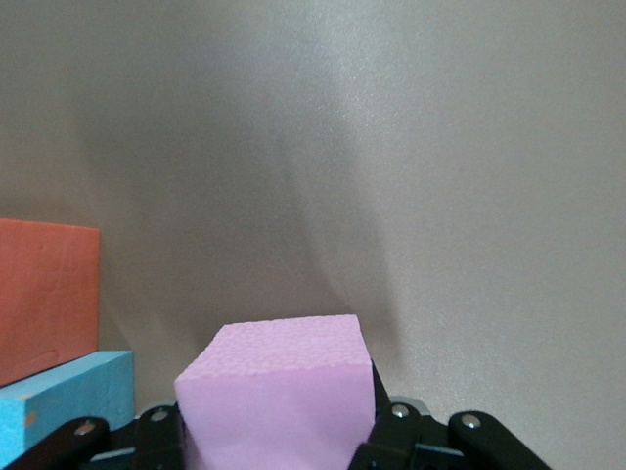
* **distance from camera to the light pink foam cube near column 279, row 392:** 11 cm
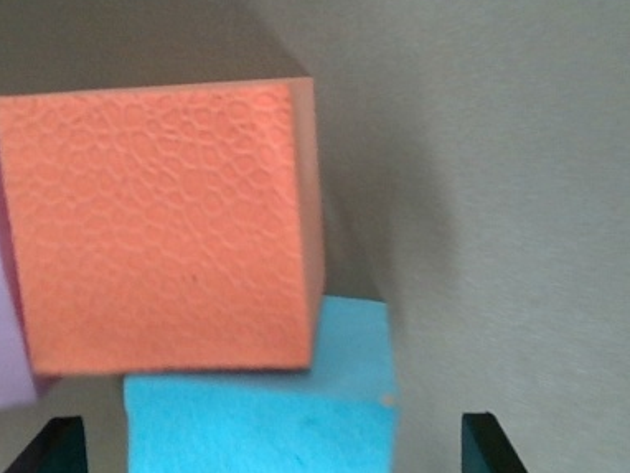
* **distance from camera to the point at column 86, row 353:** 14 cm
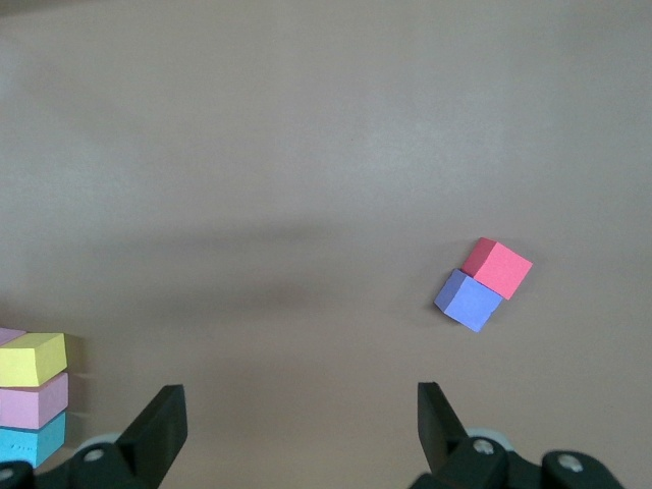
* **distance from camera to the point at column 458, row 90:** 56 cm
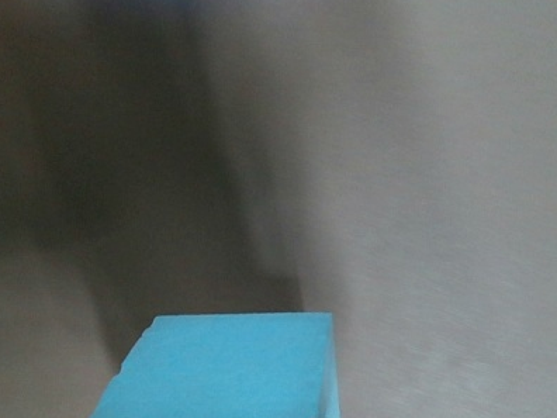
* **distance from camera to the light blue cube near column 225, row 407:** 12 cm
